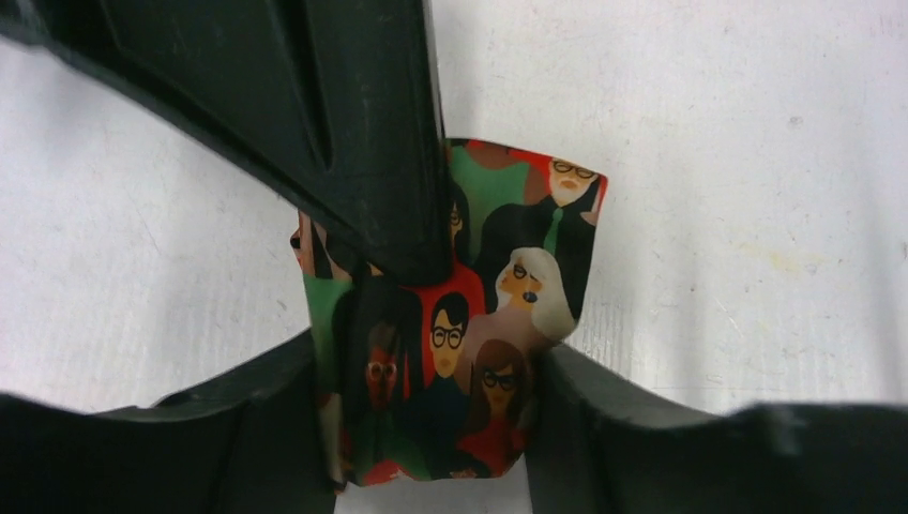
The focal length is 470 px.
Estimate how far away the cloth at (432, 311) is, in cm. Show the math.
Physical size ≈ 6.0 cm
Opposite edges: (311, 323), (581, 298)
Size in the image = √((581 − 311)² + (323 − 298)²) = 271 px
Depth = focal length × physical size ÷ size in the image = 470 × 6.0 ÷ 271 = 10.4 cm
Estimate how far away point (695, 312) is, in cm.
15.5
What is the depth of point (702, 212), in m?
0.161
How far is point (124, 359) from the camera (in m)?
0.152
